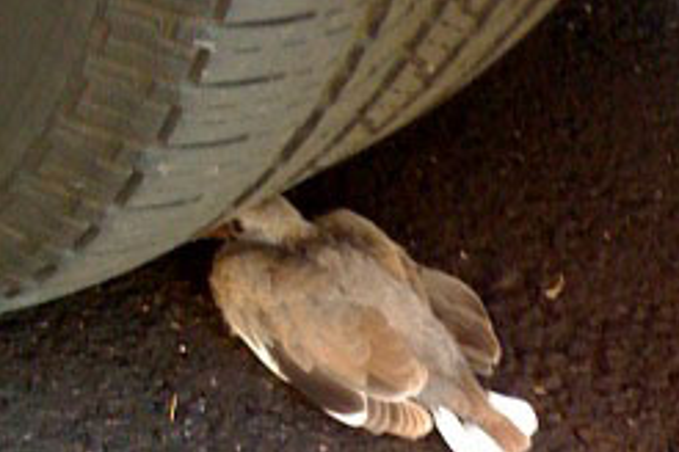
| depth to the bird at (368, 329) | 112 cm |
